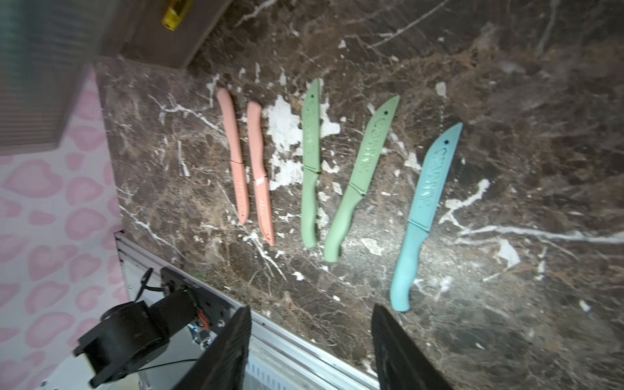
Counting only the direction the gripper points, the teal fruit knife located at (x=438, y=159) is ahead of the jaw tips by 113 millimetres.
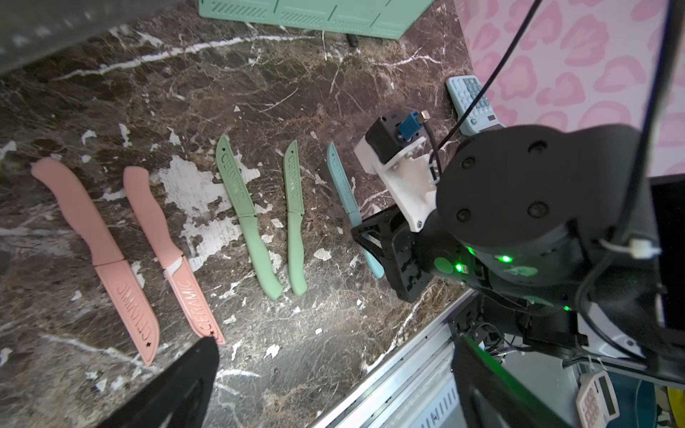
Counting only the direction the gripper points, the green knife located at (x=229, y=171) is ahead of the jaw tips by 179 millimetres.
